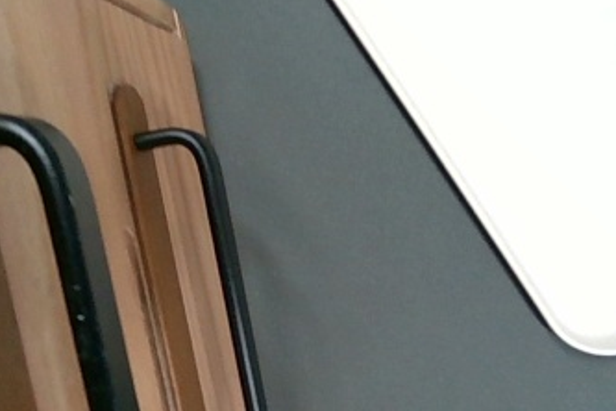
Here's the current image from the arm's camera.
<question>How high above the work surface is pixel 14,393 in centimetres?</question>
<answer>It's 26.4 centimeters up.</answer>
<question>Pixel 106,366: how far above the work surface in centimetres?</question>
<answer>Its height is 25.9 centimeters.</answer>
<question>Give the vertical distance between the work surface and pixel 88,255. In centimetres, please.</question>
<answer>Its height is 25.7 centimeters.</answer>
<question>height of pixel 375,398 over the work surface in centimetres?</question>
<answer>Its height is 0.0 centimeters.</answer>
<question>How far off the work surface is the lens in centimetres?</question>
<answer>It's 41.9 centimeters up.</answer>
